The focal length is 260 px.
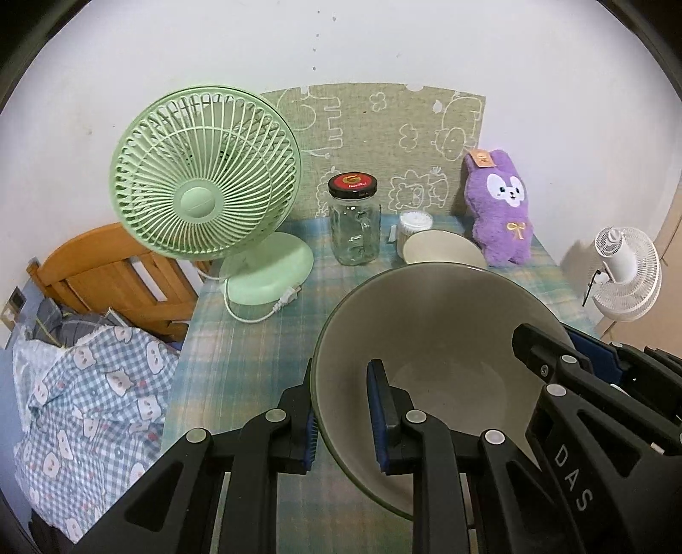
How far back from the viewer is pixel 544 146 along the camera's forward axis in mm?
369

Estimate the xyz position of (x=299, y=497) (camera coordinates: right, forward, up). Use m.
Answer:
(-0.048, 0.216, -0.213)

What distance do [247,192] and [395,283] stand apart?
183mm

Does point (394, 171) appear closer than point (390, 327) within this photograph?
No

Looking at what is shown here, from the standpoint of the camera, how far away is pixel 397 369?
139 mm

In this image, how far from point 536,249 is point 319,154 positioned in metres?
0.483

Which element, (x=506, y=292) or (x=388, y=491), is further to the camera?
(x=506, y=292)

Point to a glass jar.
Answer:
(354,222)

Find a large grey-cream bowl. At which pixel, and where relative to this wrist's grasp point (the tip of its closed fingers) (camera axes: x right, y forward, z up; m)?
[447, 337], offset (0.060, 0.011, 0.012)

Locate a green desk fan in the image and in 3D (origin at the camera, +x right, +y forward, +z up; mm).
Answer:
[204,179], at (-126, 195, 106)

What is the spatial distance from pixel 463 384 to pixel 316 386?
95mm

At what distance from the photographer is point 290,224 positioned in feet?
1.683

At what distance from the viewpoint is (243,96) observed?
6.50 inches

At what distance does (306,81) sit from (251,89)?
0.092 meters

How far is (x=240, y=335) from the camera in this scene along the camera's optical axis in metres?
0.359

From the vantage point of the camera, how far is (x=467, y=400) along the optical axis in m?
0.132

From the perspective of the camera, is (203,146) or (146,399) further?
(146,399)

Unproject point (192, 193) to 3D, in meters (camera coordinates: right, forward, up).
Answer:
(-0.140, 0.199, 0.096)

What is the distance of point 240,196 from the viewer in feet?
0.742

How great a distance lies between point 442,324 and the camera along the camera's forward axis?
140 mm
